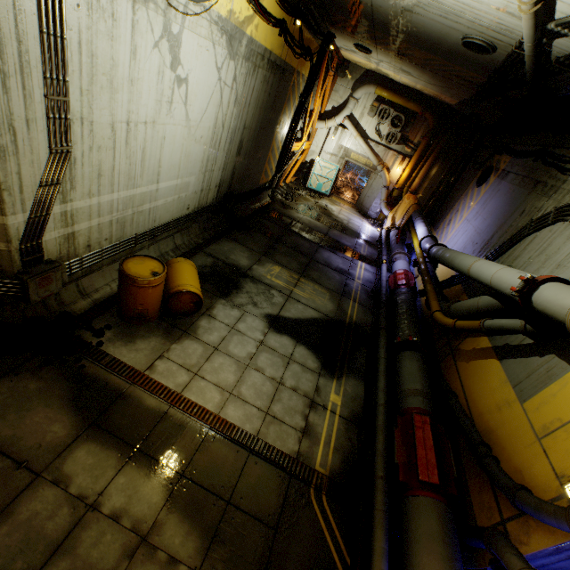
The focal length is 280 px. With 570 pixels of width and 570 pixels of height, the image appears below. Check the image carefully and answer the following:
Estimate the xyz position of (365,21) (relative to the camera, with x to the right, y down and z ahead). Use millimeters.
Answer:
(2497, -8152, 8828)

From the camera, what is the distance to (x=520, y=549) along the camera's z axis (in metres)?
3.82

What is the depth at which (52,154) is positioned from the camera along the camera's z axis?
13.0 ft

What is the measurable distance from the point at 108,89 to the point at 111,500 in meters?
5.69

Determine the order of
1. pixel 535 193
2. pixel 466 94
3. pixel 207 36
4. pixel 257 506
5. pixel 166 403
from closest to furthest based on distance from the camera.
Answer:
pixel 257 506 < pixel 166 403 < pixel 207 36 < pixel 535 193 < pixel 466 94

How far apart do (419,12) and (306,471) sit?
9.96m

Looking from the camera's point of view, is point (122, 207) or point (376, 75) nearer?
point (122, 207)

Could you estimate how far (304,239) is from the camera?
12219 mm

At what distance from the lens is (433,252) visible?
28.5 feet

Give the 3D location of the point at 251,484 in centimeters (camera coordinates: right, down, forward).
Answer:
(-50, 296, 423)

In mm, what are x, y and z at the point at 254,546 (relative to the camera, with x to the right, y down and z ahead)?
(-398, 3382, 3688)

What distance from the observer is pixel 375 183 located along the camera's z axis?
18.6 metres

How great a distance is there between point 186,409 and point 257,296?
3.72 metres

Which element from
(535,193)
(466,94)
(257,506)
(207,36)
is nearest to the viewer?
(257,506)

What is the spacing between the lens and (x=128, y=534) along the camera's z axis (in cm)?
336

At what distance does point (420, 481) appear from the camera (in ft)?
14.6

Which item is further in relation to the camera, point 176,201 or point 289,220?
point 289,220

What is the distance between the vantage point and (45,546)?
3068mm

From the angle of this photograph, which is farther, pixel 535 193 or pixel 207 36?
pixel 535 193

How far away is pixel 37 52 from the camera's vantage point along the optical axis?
130 inches

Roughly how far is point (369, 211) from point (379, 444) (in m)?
16.5

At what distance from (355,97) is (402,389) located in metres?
16.6

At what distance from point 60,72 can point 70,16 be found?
0.63m
